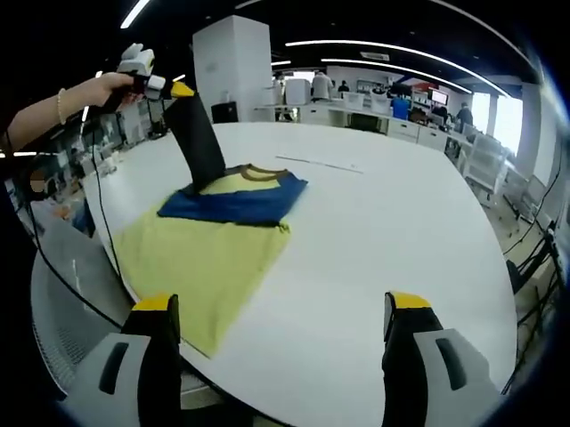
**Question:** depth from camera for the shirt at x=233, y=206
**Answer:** The camera's distance to the shirt at x=233, y=206 comes out to 385 mm.

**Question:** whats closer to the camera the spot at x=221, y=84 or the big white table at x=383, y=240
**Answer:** Of the spot at x=221, y=84 and the big white table at x=383, y=240, nearest the camera position is the big white table at x=383, y=240.

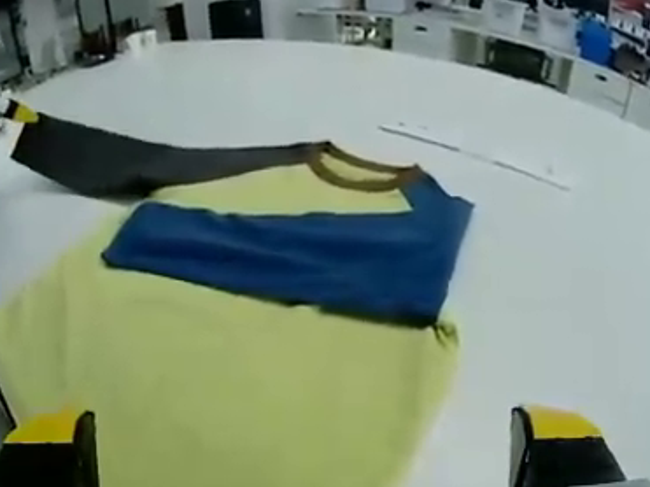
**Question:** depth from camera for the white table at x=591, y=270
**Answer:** The camera's distance to the white table at x=591, y=270 comes out to 302 mm.

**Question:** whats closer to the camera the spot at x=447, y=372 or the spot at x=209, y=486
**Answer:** Of the spot at x=447, y=372 and the spot at x=209, y=486, nearest the camera position is the spot at x=209, y=486.

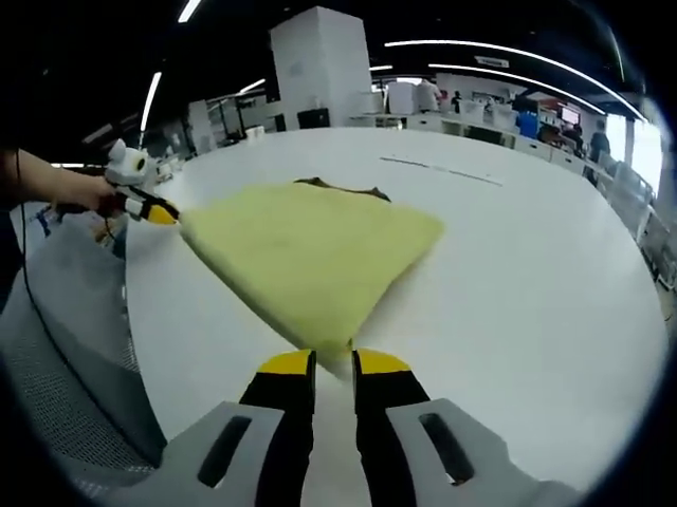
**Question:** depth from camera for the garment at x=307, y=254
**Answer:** The camera's distance to the garment at x=307, y=254 comes out to 215 mm.

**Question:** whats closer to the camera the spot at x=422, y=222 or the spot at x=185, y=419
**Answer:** Of the spot at x=422, y=222 and the spot at x=185, y=419, nearest the camera position is the spot at x=185, y=419.

